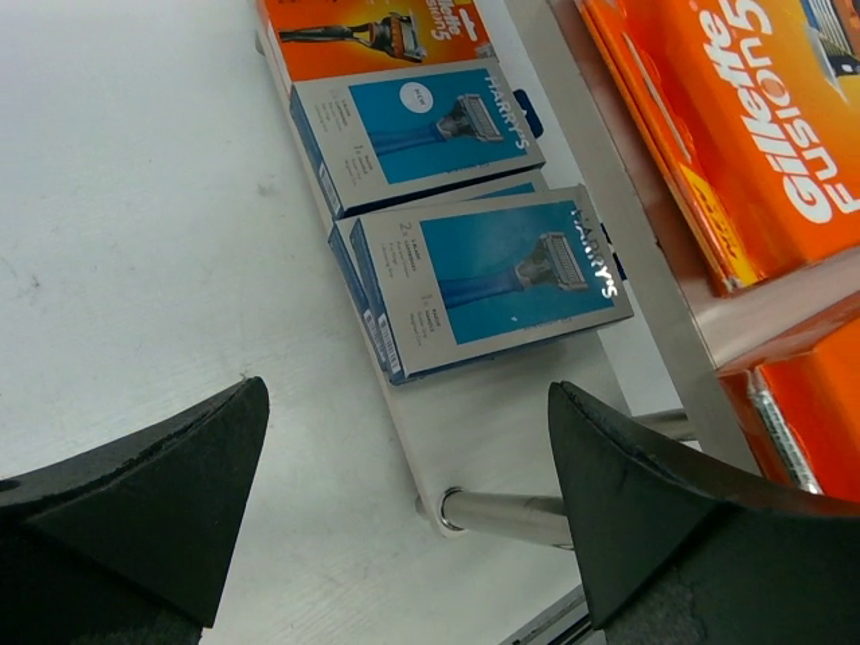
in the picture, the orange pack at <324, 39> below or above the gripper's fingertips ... above
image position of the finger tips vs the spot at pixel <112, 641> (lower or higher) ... higher
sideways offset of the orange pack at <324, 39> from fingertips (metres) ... 0.085 to the left
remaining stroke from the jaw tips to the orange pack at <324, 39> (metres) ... 0.373
